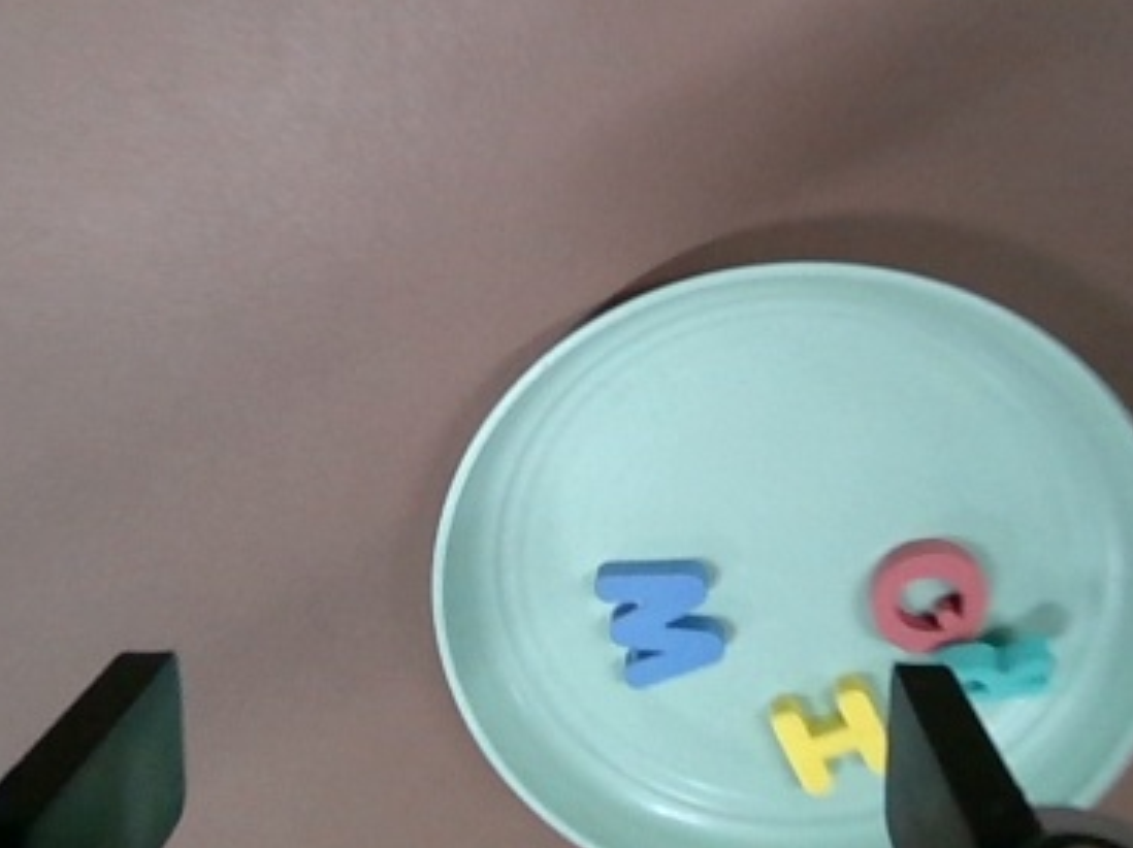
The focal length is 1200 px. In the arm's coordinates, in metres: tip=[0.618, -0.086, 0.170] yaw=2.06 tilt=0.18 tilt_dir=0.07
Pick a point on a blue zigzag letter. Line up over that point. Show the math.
Blue zigzag letter: at (654, 595)
Going straight down, the gripper lands at: (618, 350)
Offset right in the picture ≈ 0.009 m
Offset up in the picture ≈ -0.075 m
Picture right, in the arm's axes = (cos(yaw), sin(yaw)) = (cos(2.06), sin(2.06)) = (-0.470, 0.883)
Picture up, in the arm's axes = (-sin(yaw), cos(yaw)) = (-0.883, -0.470)
Move = offset right × picture right + offset up × picture up = 0.009 × (-0.470, 0.883) + (-0.075) × (-0.883, -0.470) = (0.062, 0.043) m
Target = tip + move = (0.618, -0.086) + (0.062, 0.043) = (0.680, -0.043) m
Distance to move = √(0.062² + 0.043²) = 0.075 m
Lined up before the move (within 0.02 m)? 0.075 ≥ 0.02, so no
